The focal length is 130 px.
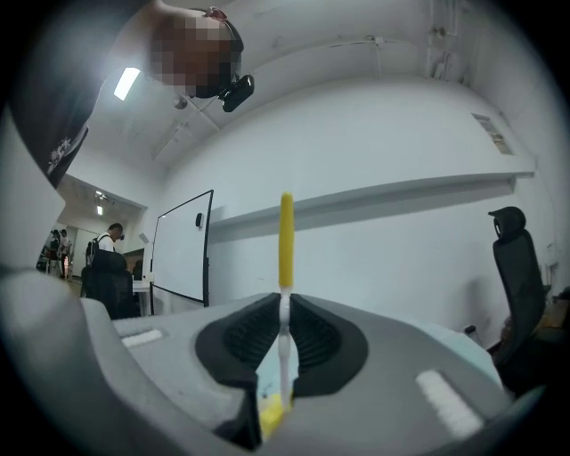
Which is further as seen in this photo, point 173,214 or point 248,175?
point 173,214

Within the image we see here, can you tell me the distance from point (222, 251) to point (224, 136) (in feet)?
5.223

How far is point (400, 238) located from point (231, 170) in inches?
62.56

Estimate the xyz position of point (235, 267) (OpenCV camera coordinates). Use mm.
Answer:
(-452, 357, 1143)

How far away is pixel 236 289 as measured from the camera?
108.5 cm

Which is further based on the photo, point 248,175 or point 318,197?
point 248,175

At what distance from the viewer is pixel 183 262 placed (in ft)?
3.337

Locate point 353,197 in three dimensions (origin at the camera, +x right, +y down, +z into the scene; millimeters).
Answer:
(471, -216, 872)

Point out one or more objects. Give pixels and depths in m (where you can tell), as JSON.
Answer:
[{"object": "whiteboard", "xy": [183, 253], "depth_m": 1.046}, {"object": "thin handle", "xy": [286, 240]}]

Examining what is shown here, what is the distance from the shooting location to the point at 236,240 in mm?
1219

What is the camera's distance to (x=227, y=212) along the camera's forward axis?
3.748 ft

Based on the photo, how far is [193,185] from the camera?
5.113ft

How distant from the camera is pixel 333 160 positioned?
88.1 cm

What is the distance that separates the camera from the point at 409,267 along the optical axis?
0.658 m

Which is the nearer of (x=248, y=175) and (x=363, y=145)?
(x=363, y=145)

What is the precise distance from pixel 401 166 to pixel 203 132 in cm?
267.6

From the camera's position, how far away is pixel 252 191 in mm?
1089

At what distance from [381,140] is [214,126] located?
2.256m
